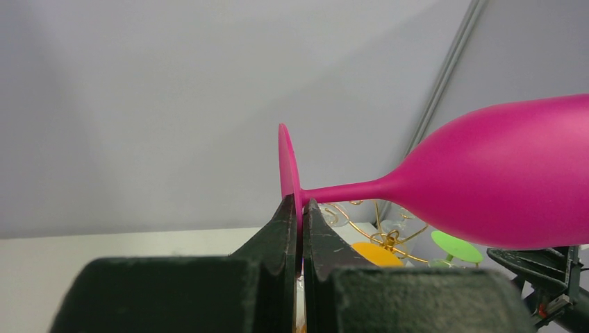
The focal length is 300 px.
(1) which of the spot at pixel (380, 133) and the spot at pixel (499, 214) does the camera see from farther away
Solution: the spot at pixel (380, 133)
(2) Now determine: the spot at pixel (570, 276) or the spot at pixel (289, 248), which is farther from the camera?
Solution: the spot at pixel (570, 276)
(3) depth of the spot at pixel (40, 50)
Solution: 53.0 centimeters
(4) Range to the spot at pixel (207, 48)?
Solution: 65.0 centimeters
(5) What distance separates the spot at pixel (423, 250) from the camera?
Solution: 103.4 centimeters
(6) Report the point-to-point distance between the spot at pixel (207, 48) and the spot at pixel (570, 276).
Solution: 71.9 centimeters
(7) Between the spot at pixel (499, 214) and the spot at pixel (380, 133), how far is it?
Solution: 89.8 centimeters
